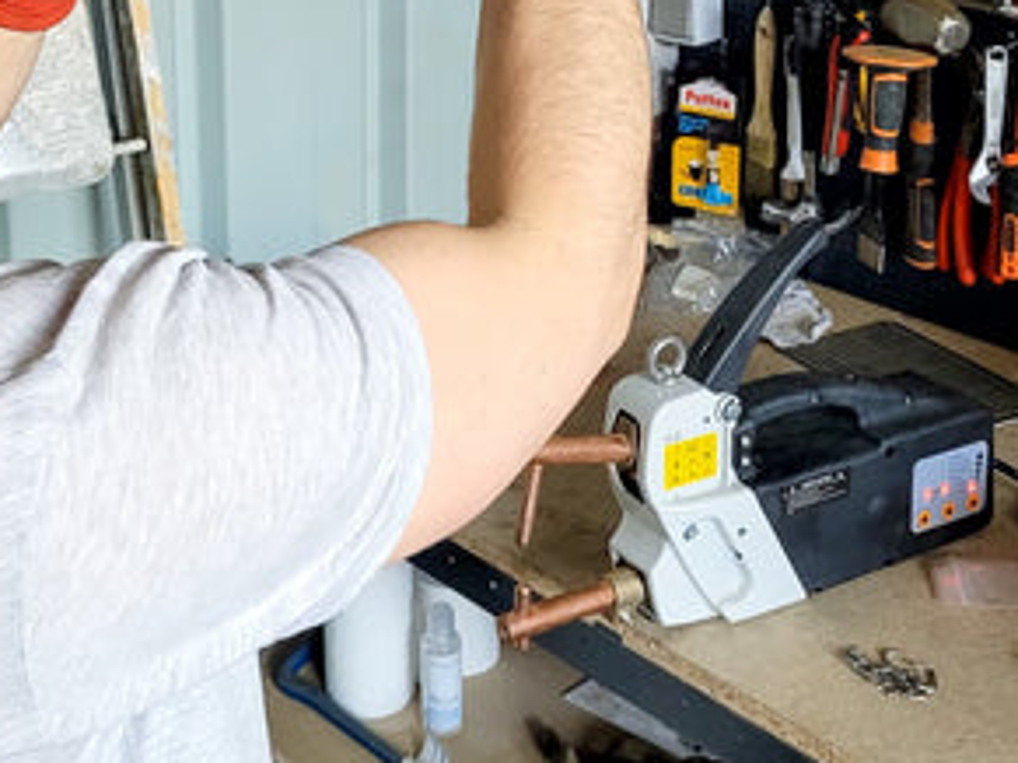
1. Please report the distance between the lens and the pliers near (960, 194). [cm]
222.8 cm
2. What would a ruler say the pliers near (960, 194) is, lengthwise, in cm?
18.6 cm
